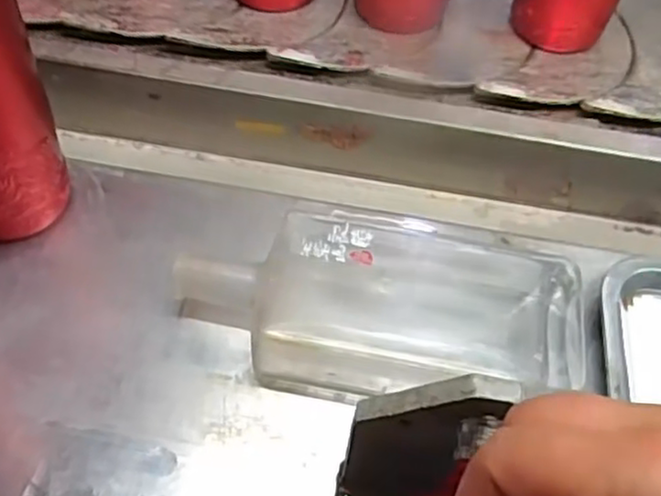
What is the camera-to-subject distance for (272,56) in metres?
0.51

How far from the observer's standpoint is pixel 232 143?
0.52 metres

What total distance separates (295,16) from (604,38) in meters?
0.25

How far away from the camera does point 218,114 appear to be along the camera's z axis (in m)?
0.50

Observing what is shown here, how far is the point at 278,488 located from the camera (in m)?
0.35

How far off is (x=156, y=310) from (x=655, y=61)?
0.42 meters

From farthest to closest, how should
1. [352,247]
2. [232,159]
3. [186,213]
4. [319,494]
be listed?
[232,159], [186,213], [352,247], [319,494]

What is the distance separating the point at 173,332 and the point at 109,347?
0.121 ft

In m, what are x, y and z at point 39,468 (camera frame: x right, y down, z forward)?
(-0.150, 0.113, 0.354)

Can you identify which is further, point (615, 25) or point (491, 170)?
point (615, 25)

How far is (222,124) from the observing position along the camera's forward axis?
19.93 inches

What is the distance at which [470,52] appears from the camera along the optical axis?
528 millimetres

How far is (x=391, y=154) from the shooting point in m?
0.49

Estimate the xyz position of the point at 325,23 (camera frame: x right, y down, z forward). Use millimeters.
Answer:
(-4, -179, 548)

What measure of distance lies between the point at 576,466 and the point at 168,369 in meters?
0.28

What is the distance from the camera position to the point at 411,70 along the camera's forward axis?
0.51 meters

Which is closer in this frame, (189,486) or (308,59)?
(189,486)

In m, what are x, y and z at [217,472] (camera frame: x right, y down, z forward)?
(-0.059, 0.117, 0.358)

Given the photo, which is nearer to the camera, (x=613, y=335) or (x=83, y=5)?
(x=613, y=335)

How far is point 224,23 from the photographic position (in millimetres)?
530

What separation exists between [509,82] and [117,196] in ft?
0.95

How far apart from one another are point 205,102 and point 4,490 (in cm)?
27.9

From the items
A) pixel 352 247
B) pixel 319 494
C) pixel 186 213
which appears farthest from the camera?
pixel 186 213
